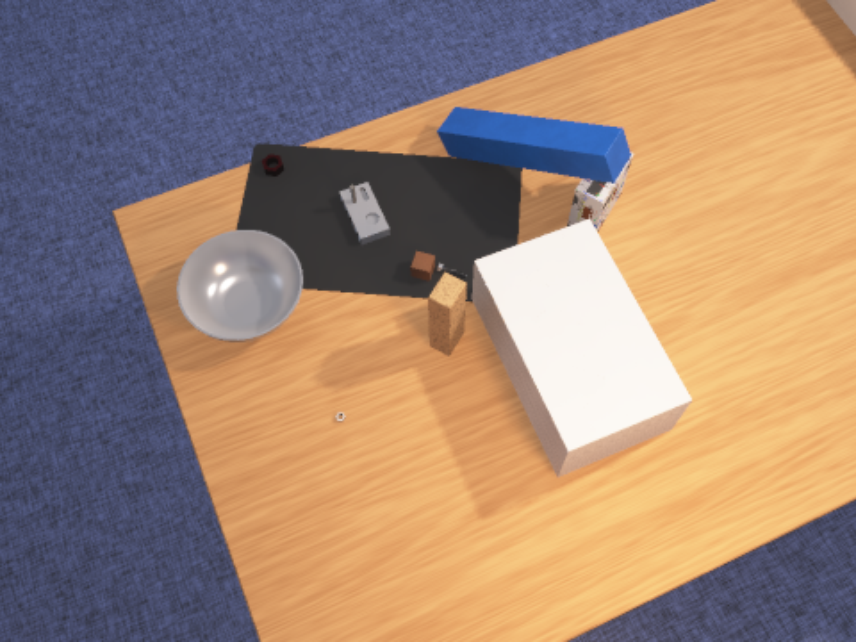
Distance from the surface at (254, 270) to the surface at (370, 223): 6.3 inches
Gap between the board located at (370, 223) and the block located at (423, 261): 2.0 inches
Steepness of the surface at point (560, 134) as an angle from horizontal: 25 deg
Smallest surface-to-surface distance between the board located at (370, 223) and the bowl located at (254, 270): 3.7 inches
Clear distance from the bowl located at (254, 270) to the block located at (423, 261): 5.3 inches
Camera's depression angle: 64 deg
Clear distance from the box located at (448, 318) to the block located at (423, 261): 2.4 inches
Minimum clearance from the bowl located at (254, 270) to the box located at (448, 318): 6.3 inches
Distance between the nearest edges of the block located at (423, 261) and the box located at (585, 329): 2.3 inches
